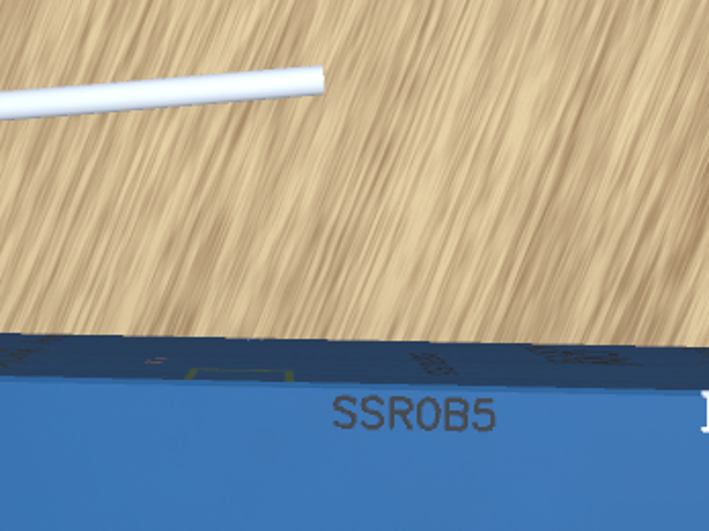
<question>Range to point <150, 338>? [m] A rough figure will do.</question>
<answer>about 0.19 m</answer>
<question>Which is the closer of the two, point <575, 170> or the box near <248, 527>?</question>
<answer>the box near <248, 527></answer>
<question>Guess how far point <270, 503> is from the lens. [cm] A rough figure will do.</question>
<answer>about 14 cm</answer>
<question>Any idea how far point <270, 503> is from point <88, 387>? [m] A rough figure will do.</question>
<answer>about 0.03 m</answer>
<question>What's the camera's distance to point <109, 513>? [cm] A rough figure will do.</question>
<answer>about 14 cm</answer>
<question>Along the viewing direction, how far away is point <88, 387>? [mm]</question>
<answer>about 137 mm</answer>
